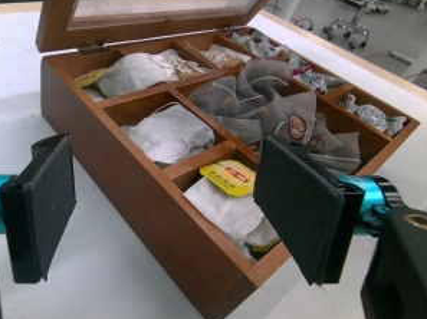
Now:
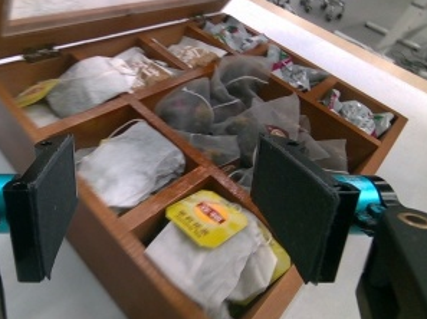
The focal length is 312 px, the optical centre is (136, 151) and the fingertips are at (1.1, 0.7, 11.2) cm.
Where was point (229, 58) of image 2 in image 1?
[254, 60]
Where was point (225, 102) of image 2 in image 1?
[249, 97]
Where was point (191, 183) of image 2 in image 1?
[221, 152]
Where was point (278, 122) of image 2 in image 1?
[297, 113]
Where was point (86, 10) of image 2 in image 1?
[134, 14]
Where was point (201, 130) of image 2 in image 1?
[229, 115]
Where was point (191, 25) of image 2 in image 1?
[220, 34]
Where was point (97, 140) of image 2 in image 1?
[140, 116]
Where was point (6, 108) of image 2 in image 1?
[67, 86]
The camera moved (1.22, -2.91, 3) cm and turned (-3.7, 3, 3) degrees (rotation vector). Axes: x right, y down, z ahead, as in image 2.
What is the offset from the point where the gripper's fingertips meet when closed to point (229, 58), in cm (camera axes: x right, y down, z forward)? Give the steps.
Match in image 1: (254, 60)
Lens distortion: small
With the camera's turn undone = (254, 60) rotated by (3.7, -3, -3) degrees = (233, 34)
Disparity in y = 34 - 58 = -24 px
Pixels from centre = 34 - 151 = -117 px
Depth = (focal length * move down - pixels from centre * move ahead) / disparity = (312 * (-2.91) - (-117) * 3) / (-24) = (-907.92 - (-351)) / (-24) = -556.92 / (-24) = 23.2 cm
Right of the camera = (x - centre x) * depth / focal length = (229 - 136) * 23.2 / 312 = 6.9 cm
Down from the camera = (y - centre y) * depth / focal length = (58 - 151) * 23.2 / 312 = -6.9 cm
Offset = (right, down, depth) - fingertips = (6.9, -6.9, 23.2) - (1.1, 0.7, 11.2) = (5.8, -7.6, 12.0) cm
Would closing now pinch that exact spot? no
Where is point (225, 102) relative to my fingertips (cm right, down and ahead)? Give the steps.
Match in image 1: (249, 97)
Lens distortion: small
With the camera's turn undone = (249, 97) rotated by (3.7, -3, -3) degrees = (229, 72)
Disparity in y = 72 - 102 = -30 px
Pixels from centre = 72 - 151 = -79 px
Depth = (focal length * move down - pixels from centre * move ahead) / disparity = (312 * (-2.91) - (-79) * 3) / (-30) = (-907.92 - (-237)) / (-30) = -670.92 / (-30) = 22.4 cm
Right of the camera = (x - centre x) * depth / focal length = (225 - 136) * 22.4 / 312 = 6.4 cm
Down from the camera = (y - centre y) * depth / focal length = (102 - 151) * 22.4 / 312 = -3.5 cm
Offset = (right, down, depth) - fingertips = (6.4, -3.5, 22.4) - (1.1, 0.7, 11.2) = (5.3, -4.2, 11.2) cm
Would closing now pinch that exact spot? no
